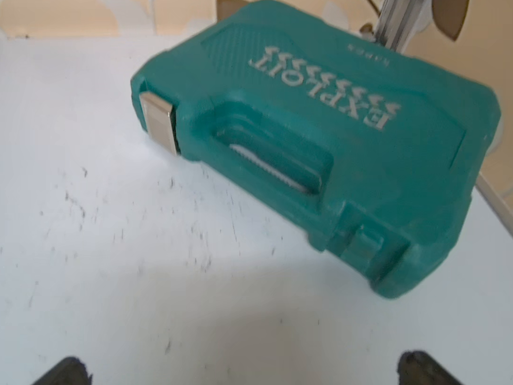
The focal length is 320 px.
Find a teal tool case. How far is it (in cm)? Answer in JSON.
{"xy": [351, 133], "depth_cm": 21.5}
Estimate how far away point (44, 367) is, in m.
0.167
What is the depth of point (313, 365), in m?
0.177
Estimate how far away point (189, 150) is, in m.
0.234
